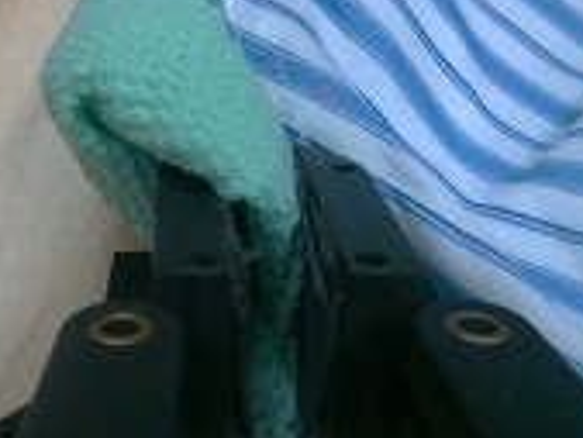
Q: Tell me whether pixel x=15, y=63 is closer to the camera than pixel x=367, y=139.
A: No.
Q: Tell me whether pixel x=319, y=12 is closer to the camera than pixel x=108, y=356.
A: No.
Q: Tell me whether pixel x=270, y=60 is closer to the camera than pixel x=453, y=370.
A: No.
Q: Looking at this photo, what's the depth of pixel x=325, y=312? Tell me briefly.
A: About 8.2 cm from the camera.
